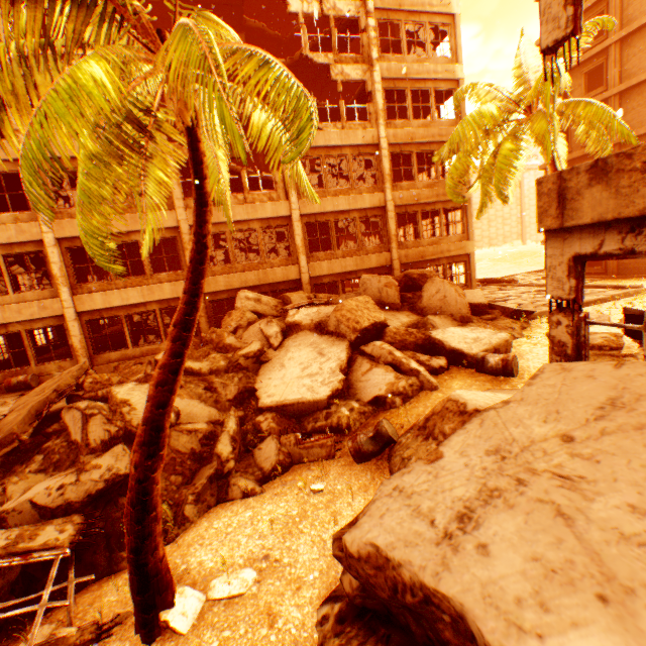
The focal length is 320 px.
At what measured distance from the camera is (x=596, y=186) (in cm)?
353

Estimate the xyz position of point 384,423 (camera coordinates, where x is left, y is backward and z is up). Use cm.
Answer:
(-120, -633, -197)

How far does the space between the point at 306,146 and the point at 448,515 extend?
3729 millimetres

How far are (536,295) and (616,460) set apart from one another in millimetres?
18504

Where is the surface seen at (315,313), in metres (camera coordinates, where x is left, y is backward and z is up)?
(0.28, -11.84, 0.35)

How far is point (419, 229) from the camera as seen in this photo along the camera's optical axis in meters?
17.5

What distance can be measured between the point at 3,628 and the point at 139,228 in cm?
1306

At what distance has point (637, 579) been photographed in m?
1.67

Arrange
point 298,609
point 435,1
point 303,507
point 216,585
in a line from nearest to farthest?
1. point 298,609
2. point 216,585
3. point 303,507
4. point 435,1

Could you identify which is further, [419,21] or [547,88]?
[419,21]

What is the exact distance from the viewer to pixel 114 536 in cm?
496

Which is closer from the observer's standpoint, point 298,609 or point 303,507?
point 298,609

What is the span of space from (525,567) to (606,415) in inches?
56.5

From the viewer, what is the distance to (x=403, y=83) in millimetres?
16250

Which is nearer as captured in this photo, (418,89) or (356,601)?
(356,601)

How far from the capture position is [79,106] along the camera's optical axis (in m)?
3.23

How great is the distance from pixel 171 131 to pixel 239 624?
6.64m

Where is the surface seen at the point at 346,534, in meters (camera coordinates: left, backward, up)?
(-0.19, -2.62, -1.72)

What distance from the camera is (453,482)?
8.60ft

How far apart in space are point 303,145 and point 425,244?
50.8 feet

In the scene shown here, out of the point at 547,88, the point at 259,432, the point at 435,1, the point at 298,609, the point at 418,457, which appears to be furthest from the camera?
the point at 435,1

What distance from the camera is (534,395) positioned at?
3094 millimetres

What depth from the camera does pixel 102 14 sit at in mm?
3713
